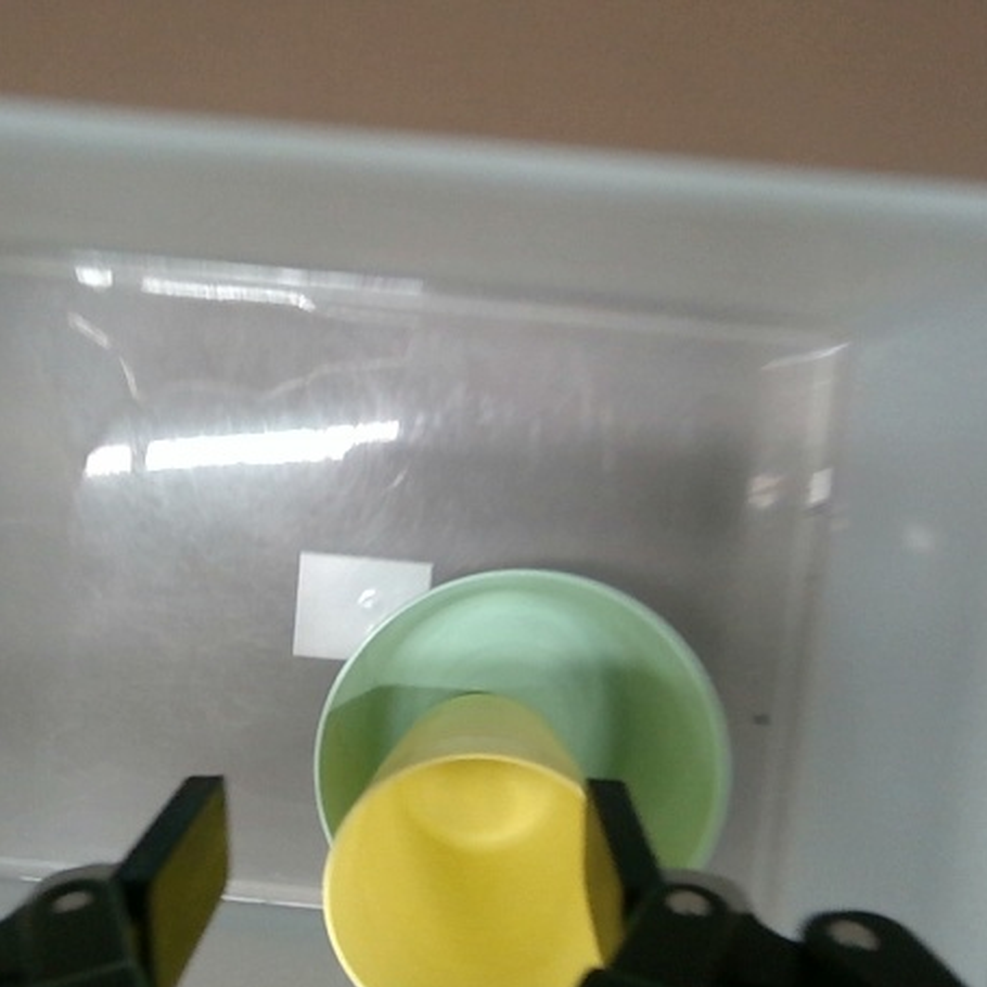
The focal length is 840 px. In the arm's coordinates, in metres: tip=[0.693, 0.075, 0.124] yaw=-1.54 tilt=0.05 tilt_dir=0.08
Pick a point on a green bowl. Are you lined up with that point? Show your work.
Green bowl: at (623, 673)
Spot straight below the gripper: (417, 758)
Gap right in the picture ~ 0.067 m
Gap up in the picture ~ 0.007 m
Picture right, in the arm's axes = (cos(yaw), sin(yaw)) = (cos(-1.54), sin(-1.54)) = (0.031, -1.000)
Picture up, in the arm's axes = (-sin(yaw), cos(yaw)) = (1.000, 0.031)
Move = gap right * picture right + gap up * picture up = 0.067 * (0.031, -1.000) + 0.007 * (1.000, 0.031) = (0.009, -0.067) m
Target = tip + move = (0.693, 0.075) + (0.009, -0.067) = (0.702, 0.008) m
Distance to move = sqrt(0.009**2 + (-0.067)**2) = 0.068 m
Lined up (within 0.02 m)? 0.068 >= 0.02, so no
